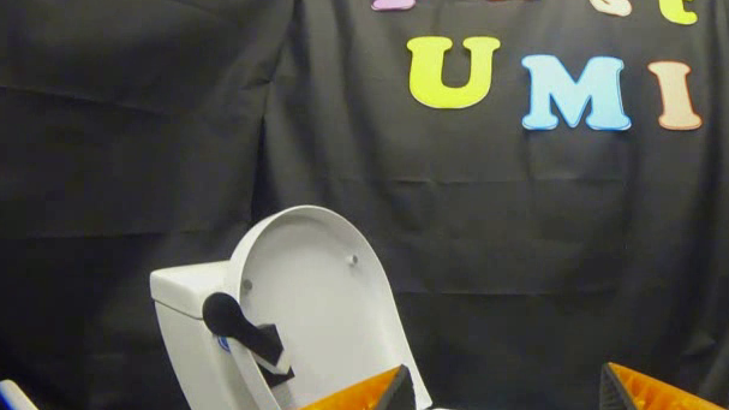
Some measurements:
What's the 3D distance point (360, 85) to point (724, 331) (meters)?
1.70
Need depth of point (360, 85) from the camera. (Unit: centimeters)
138
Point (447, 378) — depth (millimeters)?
1231
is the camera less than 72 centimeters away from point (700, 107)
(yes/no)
no
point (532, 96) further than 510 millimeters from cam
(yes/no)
yes
